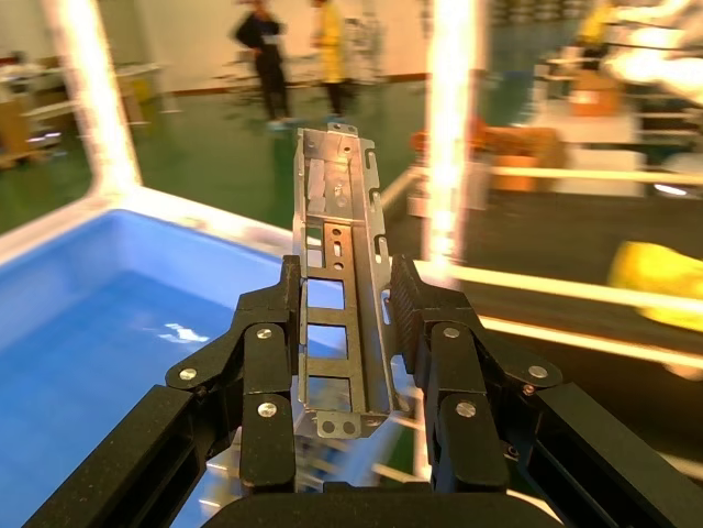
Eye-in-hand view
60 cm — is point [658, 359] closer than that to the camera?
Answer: nope
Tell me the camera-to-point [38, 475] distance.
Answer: 31.6 cm
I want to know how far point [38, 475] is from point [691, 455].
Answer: 133.9 cm
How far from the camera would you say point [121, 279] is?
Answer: 50.0 cm
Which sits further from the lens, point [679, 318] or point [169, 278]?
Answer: point [679, 318]
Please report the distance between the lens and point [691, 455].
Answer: 114.9 cm
